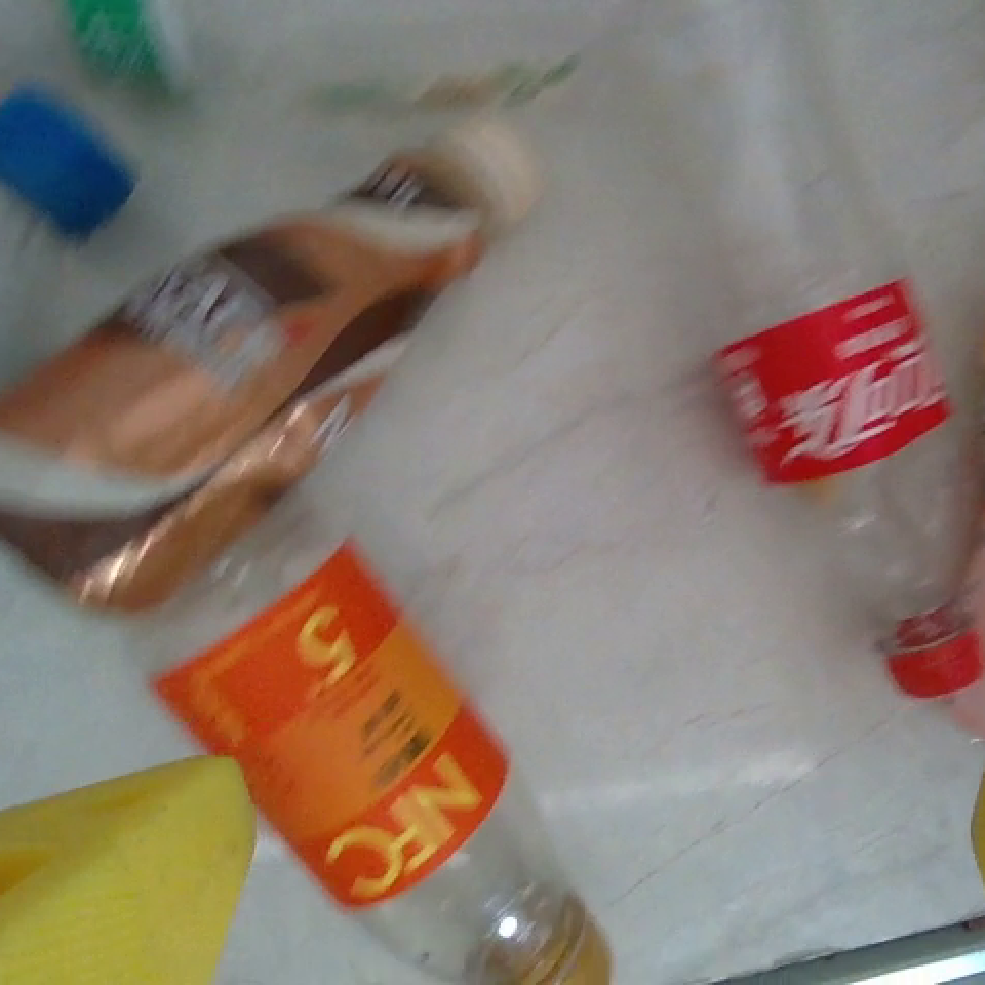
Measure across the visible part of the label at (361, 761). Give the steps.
Actual size ~ 7.2 cm
Edge pixels: (254, 620), (439, 864)
Apparent size = sqrt((439 - 254)**2 + (864 - 620)**2) = 306 px
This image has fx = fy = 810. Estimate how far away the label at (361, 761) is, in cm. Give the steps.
Depth = focal length * actual size / apparent size = 810 * 7.2 / 306 = 19.1 cm
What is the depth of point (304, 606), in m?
0.182
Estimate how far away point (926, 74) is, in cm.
30.3
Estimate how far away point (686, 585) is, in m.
0.273
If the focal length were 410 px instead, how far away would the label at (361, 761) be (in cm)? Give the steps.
Depth = focal length * actual size / apparent size = 410 * 7.2 / 306 = 9.6 cm
